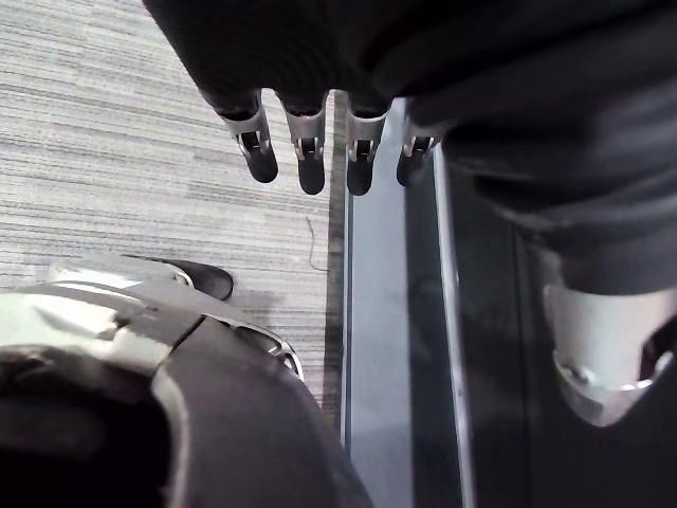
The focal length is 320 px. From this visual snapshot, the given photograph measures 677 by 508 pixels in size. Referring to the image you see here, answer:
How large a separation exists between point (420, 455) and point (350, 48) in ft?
1.646

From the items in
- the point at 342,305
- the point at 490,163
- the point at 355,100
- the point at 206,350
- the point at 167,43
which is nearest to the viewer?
the point at 490,163

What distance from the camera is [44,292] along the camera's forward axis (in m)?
0.143

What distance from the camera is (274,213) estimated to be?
0.581 meters

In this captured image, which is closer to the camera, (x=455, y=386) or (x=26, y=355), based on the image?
(x=26, y=355)

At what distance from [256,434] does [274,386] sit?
27mm

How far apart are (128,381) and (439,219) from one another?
1.579 feet

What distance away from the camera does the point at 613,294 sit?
71mm

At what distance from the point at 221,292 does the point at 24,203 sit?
1.008 ft

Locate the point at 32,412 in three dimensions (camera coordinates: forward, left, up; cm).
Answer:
(11.1, 11.0, -5.2)

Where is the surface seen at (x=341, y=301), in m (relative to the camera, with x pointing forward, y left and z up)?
(0.465, 0.010, -0.055)

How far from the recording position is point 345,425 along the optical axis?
424 mm

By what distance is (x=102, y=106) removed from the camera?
1.710 ft

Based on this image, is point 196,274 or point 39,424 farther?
point 196,274

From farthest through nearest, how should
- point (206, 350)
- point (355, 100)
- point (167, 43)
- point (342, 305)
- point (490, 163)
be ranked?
point (167, 43), point (342, 305), point (206, 350), point (355, 100), point (490, 163)

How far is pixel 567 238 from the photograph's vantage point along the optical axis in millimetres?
68

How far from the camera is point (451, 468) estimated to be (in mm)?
456

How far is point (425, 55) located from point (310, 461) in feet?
0.391

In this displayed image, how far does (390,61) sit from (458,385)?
0.504 metres

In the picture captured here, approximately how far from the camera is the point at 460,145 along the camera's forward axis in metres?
0.071

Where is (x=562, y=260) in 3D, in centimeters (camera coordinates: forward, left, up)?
(7.2, -4.8, 0.1)

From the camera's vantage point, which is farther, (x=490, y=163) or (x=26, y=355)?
(x=26, y=355)

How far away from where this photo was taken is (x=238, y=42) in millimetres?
69
